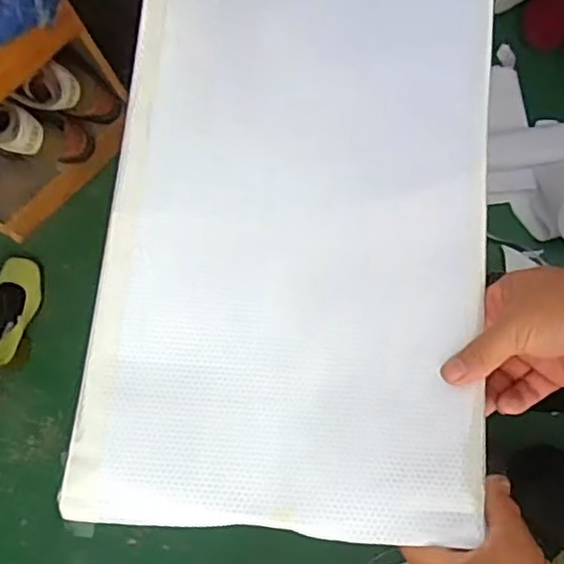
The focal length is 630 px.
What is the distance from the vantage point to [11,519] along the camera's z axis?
1.378m

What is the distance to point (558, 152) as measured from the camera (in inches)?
55.08

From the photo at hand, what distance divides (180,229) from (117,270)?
54mm

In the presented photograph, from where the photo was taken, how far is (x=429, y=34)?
1.779 ft

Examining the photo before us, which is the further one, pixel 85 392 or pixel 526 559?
pixel 85 392

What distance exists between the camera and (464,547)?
0.378m

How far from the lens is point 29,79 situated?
1.303 metres

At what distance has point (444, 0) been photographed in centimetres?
55.5

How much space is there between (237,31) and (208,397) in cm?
30.3

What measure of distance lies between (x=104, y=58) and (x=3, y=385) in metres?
0.723

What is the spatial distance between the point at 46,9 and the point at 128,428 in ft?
2.611

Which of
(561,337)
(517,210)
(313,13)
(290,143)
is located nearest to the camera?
(561,337)

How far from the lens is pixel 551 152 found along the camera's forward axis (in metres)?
1.402

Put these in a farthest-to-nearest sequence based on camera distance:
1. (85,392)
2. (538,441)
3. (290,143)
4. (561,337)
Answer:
(538,441), (290,143), (85,392), (561,337)

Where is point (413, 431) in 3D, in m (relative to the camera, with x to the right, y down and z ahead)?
(0.091, 0.104, 0.414)

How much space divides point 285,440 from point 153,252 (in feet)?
0.541

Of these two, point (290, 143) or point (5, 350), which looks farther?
point (5, 350)

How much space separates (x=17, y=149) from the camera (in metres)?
1.354

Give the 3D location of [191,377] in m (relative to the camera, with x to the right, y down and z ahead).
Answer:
(-0.059, 0.069, 0.441)

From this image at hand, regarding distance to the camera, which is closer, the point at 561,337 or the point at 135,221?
the point at 561,337

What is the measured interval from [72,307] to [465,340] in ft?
4.052

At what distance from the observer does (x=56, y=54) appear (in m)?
1.328

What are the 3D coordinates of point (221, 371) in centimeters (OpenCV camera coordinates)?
(-3.9, 6.5, 44.3)
